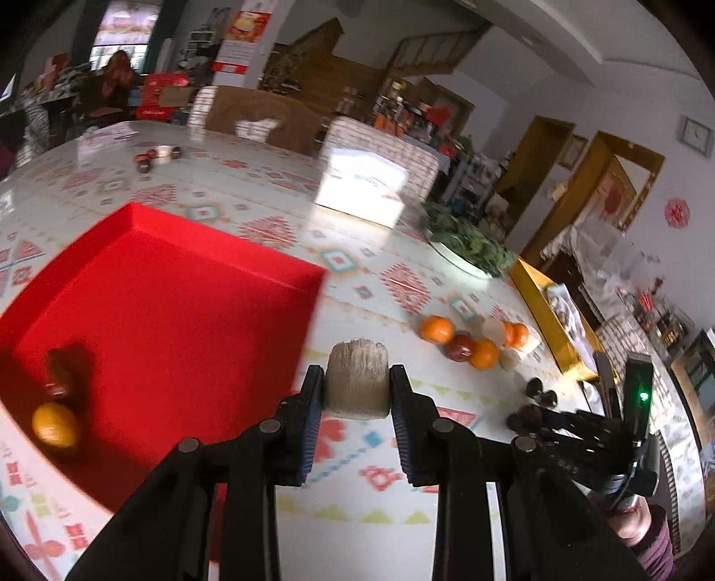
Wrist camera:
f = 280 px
Q1. Given the spot at pixel (420, 89) and the spot at pixel (375, 150), return the one farther from the camera. Tell me briefly.
A1. Probably the spot at pixel (420, 89).

Q2. Can you measure the spot at pixel (420, 89) to the spot at pixel (375, 150)? Report lengths in meters. Tell me briefly.
A2. Around 3.85 metres, point to point.

Q3. Judging from the image, how far is the spot at pixel (424, 86) from the spot at pixel (551, 222)? Report lengths in meters. Tell me briefly.
A3. About 2.96 metres apart.

Q4. How far apart are the spot at pixel (468, 193) and the spot at pixel (439, 183) in real space, point to point? Report lengths in meters. Tell me briefly.
A4. Estimated: 0.45 metres.

Q5. I'm trying to tell which is farther from the camera, the spot at pixel (424, 86) or the spot at pixel (542, 130). Answer in a sentence.
A5. The spot at pixel (424, 86) is further away.

Q6. depth check: the spot at pixel (439, 183) vs the spot at pixel (551, 222), which is farther
Answer in a sentence.
A6. I'd go with the spot at pixel (439, 183).

Q7. If I'm looking through this camera, how far away is the spot at pixel (468, 193)? Report lengths in meters. Tell me briefly.
A7. About 3.55 metres from the camera.

